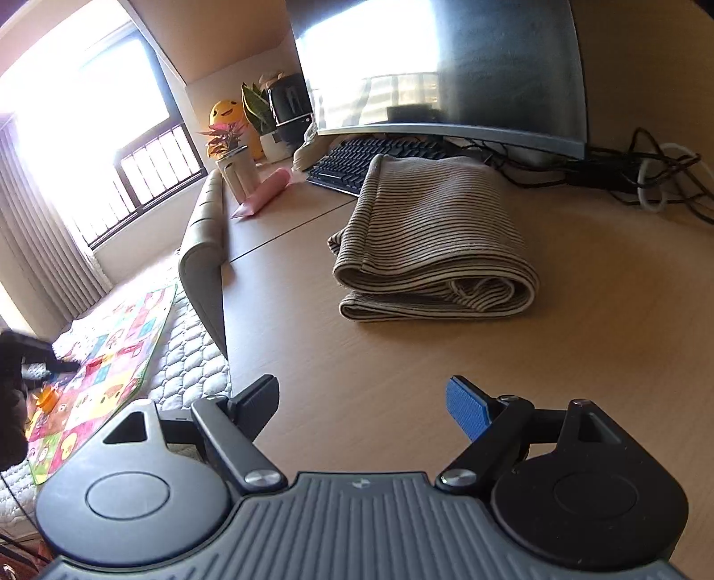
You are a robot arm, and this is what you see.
**Looking at this photo, what's the depth of the yellow toy at (226,114)?
1. 134.0cm
2. 210.8cm**
1.

**Quick one: the wooden desk at (580,335) or the curved monitor at (446,67), which is farther out from the camera?
1. the curved monitor
2. the wooden desk**
1.

**Going by depth from the camera, is point (414,109) the nearer one relative to point (261,371)?
1. Yes
2. No**
2.

**Estimate how far from the lens point (191,365) is.
1. 78.3cm
2. 192.0cm
3. 300.7cm
4. 122.6cm**
1.

**Would you say point (296,322) or point (571,346) is farther from the camera?
1. point (296,322)
2. point (571,346)**
1.

**Looking at this photo, what's the depth of point (207,76)?
1. 133.4cm
2. 460.1cm
3. 247.7cm**
1.

